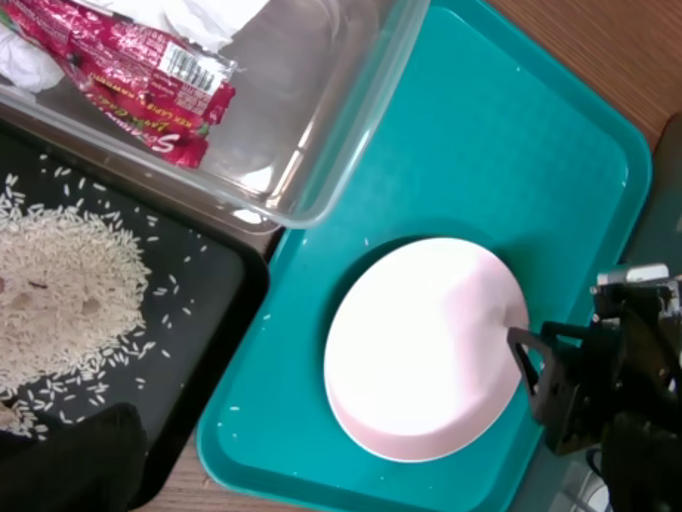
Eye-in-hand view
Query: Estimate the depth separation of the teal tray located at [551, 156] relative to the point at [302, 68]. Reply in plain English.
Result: In this image, the teal tray located at [551, 156] is behind the point at [302, 68] by roughly 7.8 cm.
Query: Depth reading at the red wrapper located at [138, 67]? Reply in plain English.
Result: The range from the camera to the red wrapper located at [138, 67] is 27.7 cm.
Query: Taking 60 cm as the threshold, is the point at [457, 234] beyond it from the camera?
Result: No.
